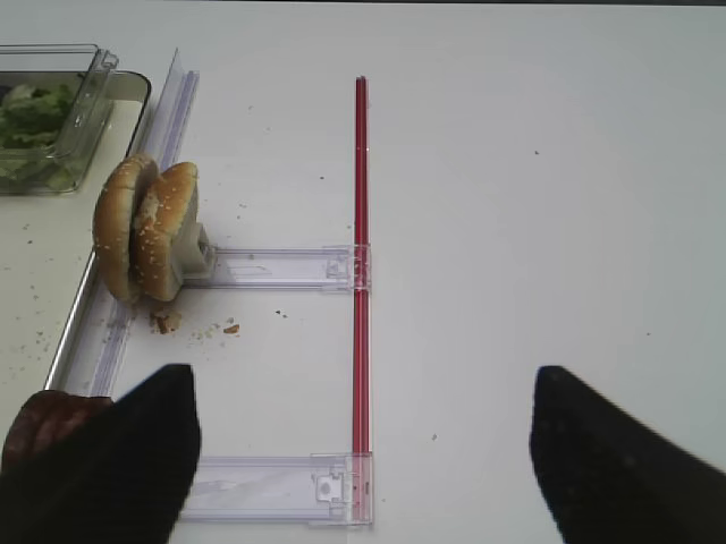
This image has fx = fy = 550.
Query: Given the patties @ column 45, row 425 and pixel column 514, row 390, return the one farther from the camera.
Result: pixel column 514, row 390
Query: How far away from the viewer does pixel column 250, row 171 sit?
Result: 46.5 cm
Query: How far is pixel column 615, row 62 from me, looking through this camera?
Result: 56.6 cm
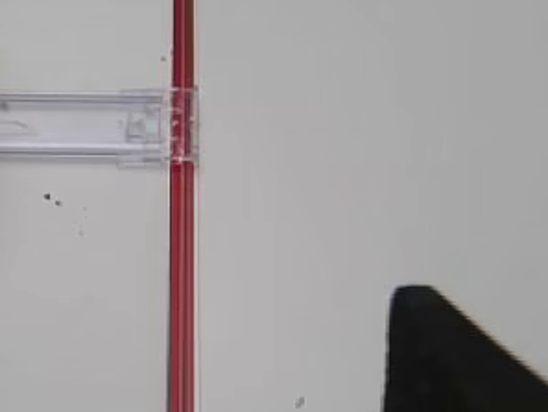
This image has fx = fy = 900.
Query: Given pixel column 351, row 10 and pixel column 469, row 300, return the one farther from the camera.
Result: pixel column 351, row 10
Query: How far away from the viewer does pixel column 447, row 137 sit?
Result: 41.7 cm
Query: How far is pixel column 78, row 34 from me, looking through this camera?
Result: 42.5 cm
